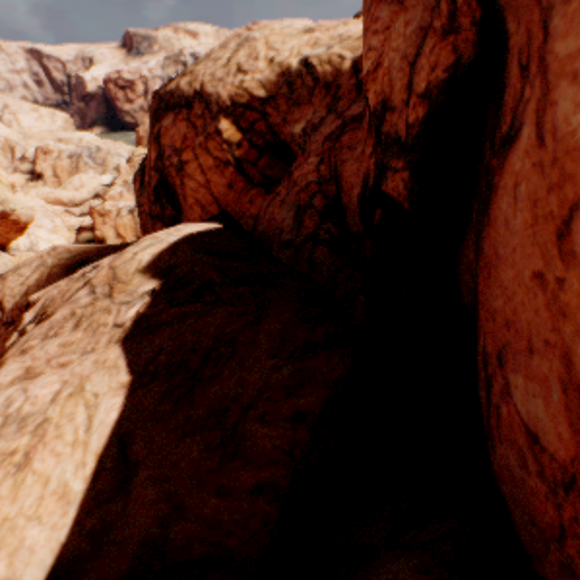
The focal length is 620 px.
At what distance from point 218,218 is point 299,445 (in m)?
11.3

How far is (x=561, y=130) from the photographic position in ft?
23.1

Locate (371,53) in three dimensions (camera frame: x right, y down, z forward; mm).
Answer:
(1711, -4884, 12674)

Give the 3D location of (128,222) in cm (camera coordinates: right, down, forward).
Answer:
(-1522, -659, 6043)

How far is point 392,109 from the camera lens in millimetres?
12366

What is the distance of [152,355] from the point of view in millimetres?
12920

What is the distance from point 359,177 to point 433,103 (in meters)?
4.64

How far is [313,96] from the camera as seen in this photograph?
18.2 meters

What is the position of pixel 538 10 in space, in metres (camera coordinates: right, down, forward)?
(3.25, -3.65, 7.90)

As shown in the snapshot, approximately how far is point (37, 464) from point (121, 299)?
4.97 m

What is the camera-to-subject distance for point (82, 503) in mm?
10465

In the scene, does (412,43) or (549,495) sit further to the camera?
(412,43)

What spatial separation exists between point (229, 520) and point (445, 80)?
26.7 feet

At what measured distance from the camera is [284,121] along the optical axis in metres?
18.9

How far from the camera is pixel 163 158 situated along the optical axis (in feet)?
74.3

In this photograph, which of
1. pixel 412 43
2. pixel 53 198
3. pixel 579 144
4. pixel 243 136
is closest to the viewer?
pixel 579 144

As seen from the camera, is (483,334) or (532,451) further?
(483,334)

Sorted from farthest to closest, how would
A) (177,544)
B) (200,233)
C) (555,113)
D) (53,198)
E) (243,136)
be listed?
(53,198), (243,136), (200,233), (177,544), (555,113)

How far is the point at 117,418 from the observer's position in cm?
1161

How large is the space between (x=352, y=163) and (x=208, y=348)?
6276mm

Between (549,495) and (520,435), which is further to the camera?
(520,435)

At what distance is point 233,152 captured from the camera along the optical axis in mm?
19948

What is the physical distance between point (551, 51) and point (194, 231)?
12257 mm
